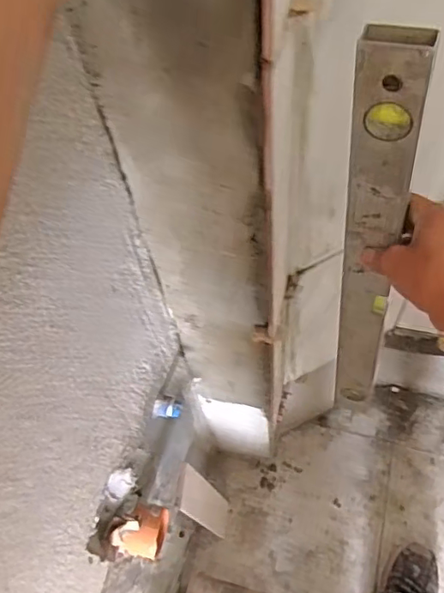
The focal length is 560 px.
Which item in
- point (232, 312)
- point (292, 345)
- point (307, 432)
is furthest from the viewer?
point (307, 432)

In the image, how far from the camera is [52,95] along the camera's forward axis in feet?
1.174

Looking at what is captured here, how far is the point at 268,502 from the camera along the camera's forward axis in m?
1.336

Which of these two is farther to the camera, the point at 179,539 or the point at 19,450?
the point at 179,539

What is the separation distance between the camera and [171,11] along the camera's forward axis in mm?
343

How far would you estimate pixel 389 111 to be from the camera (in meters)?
0.400

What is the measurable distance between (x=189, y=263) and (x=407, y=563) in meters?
0.955

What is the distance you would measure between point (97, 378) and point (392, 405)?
3.577 feet

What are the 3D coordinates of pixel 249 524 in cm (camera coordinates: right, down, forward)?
(6.2, 52.6, 130.8)

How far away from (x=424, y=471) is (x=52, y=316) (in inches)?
46.69

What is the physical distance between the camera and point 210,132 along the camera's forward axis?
42.8cm

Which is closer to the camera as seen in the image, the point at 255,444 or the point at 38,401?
the point at 38,401

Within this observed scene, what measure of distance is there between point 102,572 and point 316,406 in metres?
0.859

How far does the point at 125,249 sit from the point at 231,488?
94.9cm

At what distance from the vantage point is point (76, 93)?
0.387m

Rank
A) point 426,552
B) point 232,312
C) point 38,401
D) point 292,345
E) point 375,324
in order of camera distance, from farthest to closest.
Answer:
point 426,552, point 292,345, point 232,312, point 375,324, point 38,401

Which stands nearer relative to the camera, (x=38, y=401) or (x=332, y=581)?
(x=38, y=401)

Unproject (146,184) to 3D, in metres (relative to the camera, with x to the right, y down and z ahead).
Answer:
(-0.069, -0.102, 0.513)

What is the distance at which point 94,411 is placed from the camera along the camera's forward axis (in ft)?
1.805

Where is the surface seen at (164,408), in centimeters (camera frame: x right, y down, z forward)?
(-7.7, 15.0, 75.6)

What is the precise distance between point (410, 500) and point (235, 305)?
880mm

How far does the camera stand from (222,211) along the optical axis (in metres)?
0.509

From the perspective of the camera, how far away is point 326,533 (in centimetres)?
129.4
